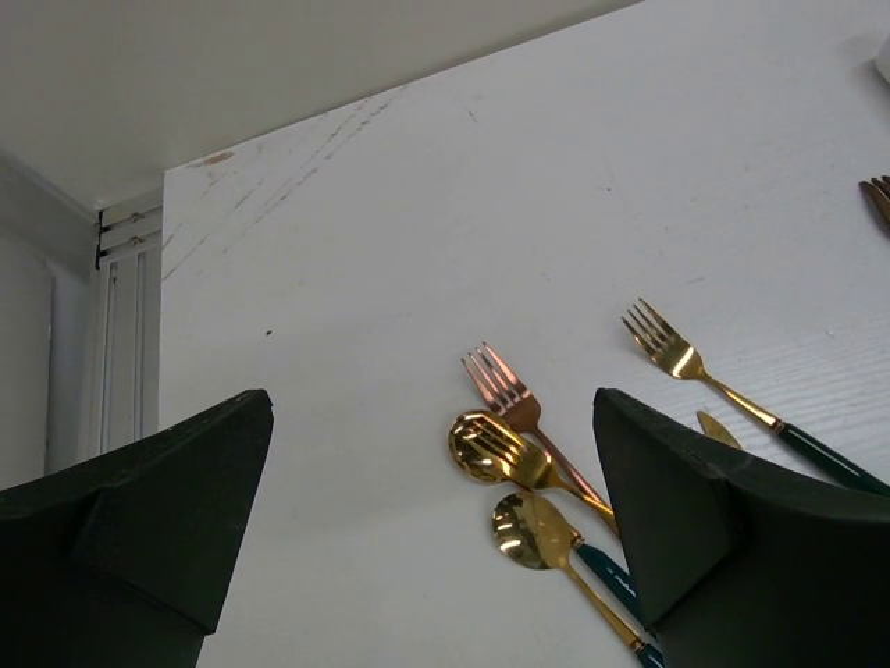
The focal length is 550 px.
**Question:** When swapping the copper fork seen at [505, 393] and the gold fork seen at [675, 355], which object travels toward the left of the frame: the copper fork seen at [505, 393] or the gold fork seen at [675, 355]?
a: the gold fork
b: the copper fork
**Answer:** a: the gold fork

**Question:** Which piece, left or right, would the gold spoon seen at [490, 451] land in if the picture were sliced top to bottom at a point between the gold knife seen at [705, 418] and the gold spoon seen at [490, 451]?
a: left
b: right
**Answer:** a: left

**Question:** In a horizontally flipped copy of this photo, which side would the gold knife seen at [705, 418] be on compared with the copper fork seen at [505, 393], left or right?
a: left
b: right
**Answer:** a: left

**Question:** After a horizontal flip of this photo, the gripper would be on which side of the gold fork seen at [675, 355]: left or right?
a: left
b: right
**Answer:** b: right

